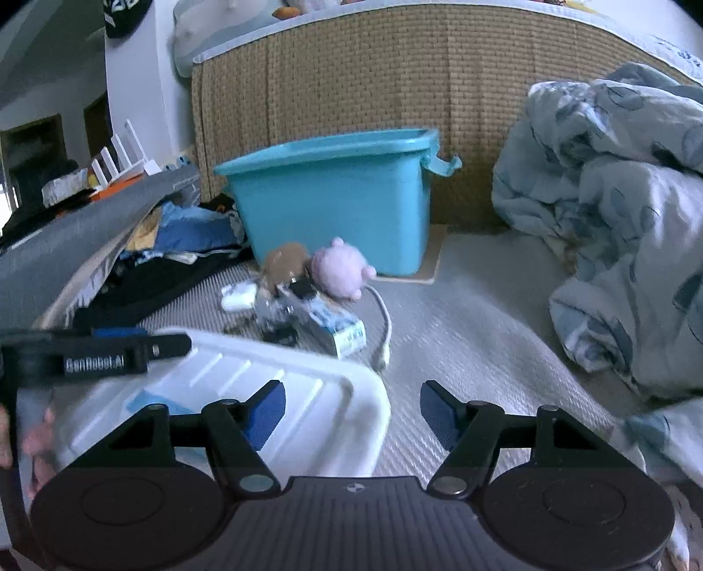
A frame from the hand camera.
how far away is point x=546, y=250 from the white tray seen at x=308, y=395
Answer in centimeters. Number only. 30.5
So how far away from us is the white tray seen at x=308, y=395 in this picture? Answer in centimeters. Number only. 21.1
distance from camera to point x=538, y=103? Answer in centimeters. Number only. 27.8
What's the z-distance of point x=509, y=285 from the camera? Answer in centimeters. Number only. 31.2
